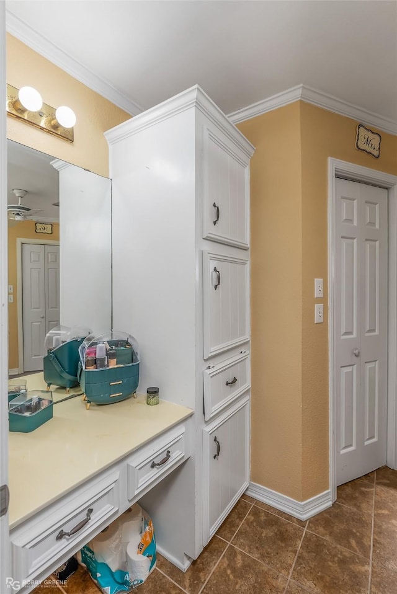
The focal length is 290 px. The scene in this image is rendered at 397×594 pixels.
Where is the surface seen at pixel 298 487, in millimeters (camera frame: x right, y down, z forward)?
(591, 1129, 1696)

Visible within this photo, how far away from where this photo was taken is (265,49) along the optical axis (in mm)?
1427

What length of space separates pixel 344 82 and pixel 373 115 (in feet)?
1.49

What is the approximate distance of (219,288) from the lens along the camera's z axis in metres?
1.49

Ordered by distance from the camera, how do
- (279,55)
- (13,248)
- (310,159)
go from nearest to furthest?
(13,248), (279,55), (310,159)

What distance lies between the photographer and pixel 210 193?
141 centimetres

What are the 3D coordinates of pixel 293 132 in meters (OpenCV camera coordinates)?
(0.57, -0.98, 1.71)

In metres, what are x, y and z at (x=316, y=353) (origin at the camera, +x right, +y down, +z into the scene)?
(0.72, 0.34, 1.75)

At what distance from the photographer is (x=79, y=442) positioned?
104 centimetres

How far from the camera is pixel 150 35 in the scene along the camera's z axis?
4.40ft

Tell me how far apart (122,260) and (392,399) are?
2213 millimetres

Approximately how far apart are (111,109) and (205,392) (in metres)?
1.70

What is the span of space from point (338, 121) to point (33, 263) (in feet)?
6.57

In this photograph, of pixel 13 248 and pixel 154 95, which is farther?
pixel 154 95

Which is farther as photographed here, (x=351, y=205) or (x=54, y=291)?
(x=351, y=205)

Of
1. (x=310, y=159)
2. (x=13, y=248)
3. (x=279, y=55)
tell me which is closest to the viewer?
(x=13, y=248)

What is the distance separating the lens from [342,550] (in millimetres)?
1461

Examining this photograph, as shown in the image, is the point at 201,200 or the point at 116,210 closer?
the point at 201,200

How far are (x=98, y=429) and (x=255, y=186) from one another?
1.63 meters

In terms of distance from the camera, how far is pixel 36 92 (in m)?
1.30

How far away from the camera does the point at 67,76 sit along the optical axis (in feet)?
4.86

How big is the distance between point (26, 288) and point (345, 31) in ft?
6.25

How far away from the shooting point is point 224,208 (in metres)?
1.54
